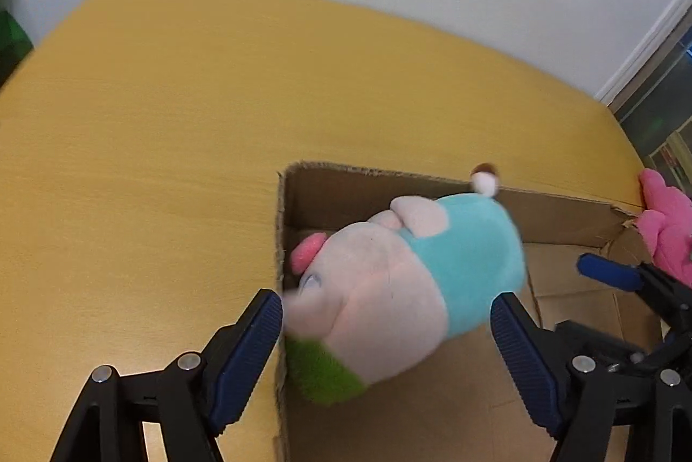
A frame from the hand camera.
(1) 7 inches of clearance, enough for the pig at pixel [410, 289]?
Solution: Yes
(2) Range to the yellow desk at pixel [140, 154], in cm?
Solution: 25.4 centimeters
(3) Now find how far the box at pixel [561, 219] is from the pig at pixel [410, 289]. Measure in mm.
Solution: 250 millimeters
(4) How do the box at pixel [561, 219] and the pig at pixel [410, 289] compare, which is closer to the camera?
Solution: The pig
